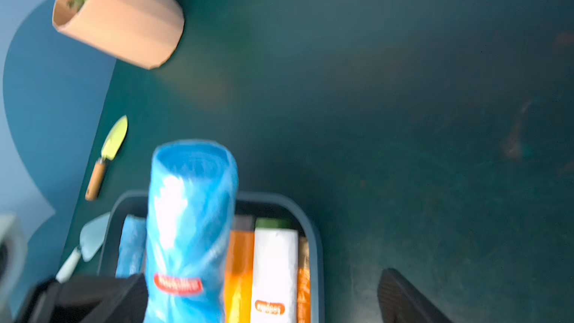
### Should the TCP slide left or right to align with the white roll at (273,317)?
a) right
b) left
a) right

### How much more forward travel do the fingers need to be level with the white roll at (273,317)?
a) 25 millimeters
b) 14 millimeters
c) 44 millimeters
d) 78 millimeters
d) 78 millimeters

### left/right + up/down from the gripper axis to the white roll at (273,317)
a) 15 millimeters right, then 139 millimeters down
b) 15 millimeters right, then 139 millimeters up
a) 15 millimeters right, then 139 millimeters down

